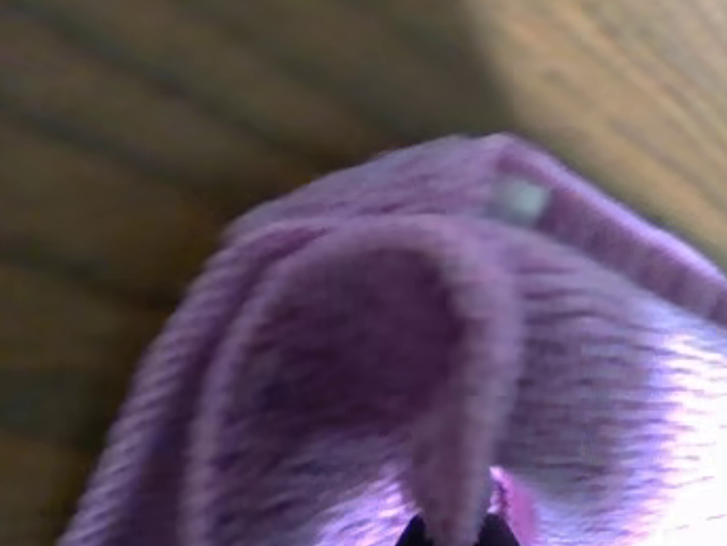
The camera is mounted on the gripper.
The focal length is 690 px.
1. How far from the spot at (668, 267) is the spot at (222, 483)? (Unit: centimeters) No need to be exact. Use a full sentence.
A string stretched from the spot at (222, 483) to the spot at (668, 267) would measure 11 cm.
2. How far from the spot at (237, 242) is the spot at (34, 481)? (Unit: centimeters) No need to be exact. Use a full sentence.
A string stretched from the spot at (34, 481) to the spot at (237, 242) would measure 4 cm.
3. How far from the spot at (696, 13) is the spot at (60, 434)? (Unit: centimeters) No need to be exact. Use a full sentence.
A string stretched from the spot at (60, 434) to the spot at (696, 13) would measure 15 cm.
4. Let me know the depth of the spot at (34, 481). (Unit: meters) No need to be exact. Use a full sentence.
In camera coordinates, the spot at (34, 481) has a depth of 0.09 m.
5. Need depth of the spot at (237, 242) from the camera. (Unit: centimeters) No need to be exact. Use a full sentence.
The distance between the lens and the spot at (237, 242) is 9 cm.
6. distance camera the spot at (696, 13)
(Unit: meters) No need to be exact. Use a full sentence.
The depth of the spot at (696, 13) is 0.15 m.
